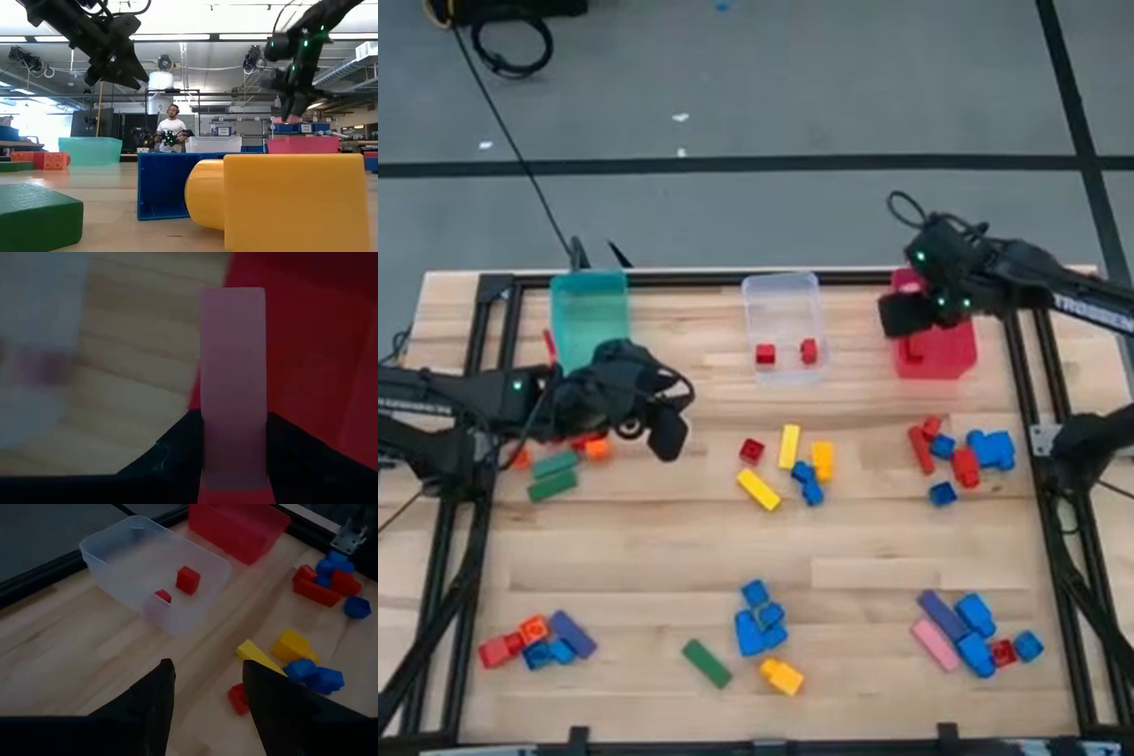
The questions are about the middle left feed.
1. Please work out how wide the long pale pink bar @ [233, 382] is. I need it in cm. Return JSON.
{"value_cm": 2.5}
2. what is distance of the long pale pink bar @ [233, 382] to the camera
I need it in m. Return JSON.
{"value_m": 0.097}
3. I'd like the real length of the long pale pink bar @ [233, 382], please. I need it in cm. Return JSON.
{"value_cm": 7.7}
